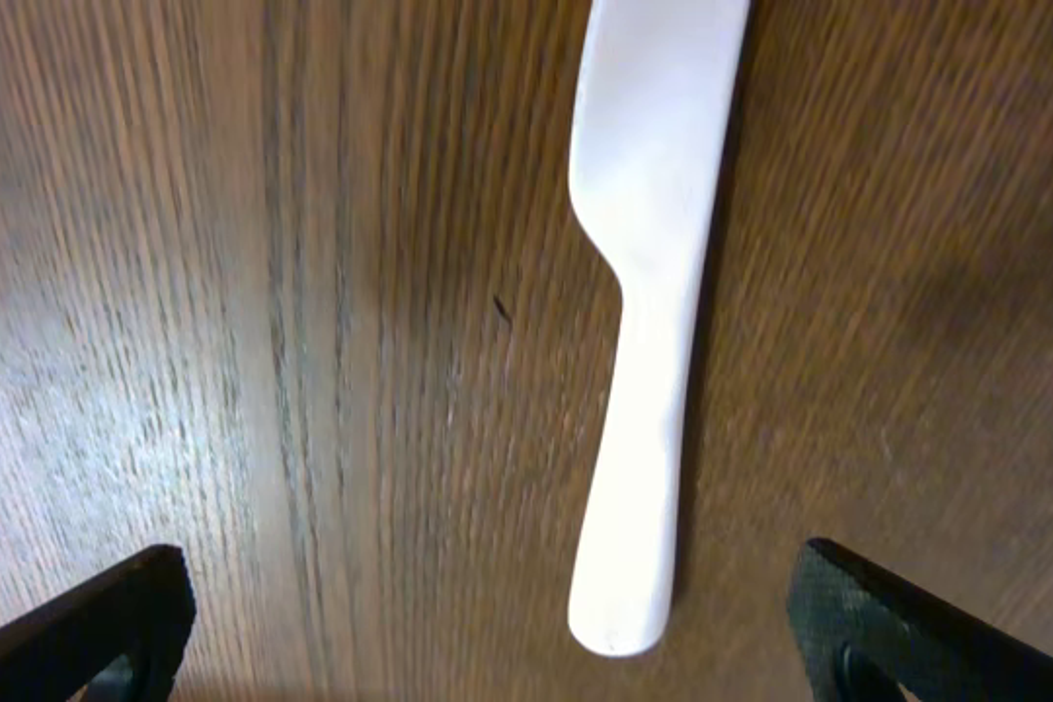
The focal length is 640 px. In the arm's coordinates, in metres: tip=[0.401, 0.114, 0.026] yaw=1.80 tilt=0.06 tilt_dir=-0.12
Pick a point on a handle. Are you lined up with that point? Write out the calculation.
Handle: at (624, 554)
Going straight down, the gripper lands at: (495, 432)
Error right in the picture: about 0.029 m
Error up in the picture: about -0.030 m
Picture right, in the arm's axes = (cos(yaw), sin(yaw)) = (cos(1.80), sin(1.80)) = (-0.227, 0.974)
Picture up, in the arm's axes = (-sin(yaw), cos(yaw)) = (-0.974, -0.227)
Move = error right * picture right + error up * picture up = 0.029 * (-0.227, 0.974) + (-0.030) * (-0.974, -0.227) = (0.023, 0.035) m
New position = tip + move = (0.401, 0.114) + (0.023, 0.035) = (0.424, 0.149) m
Distance to move = sqrt(0.023^2 + 0.035^2) = 0.042 m
Lined up (within 0.02 m)? 0.042 >= 0.02, so no
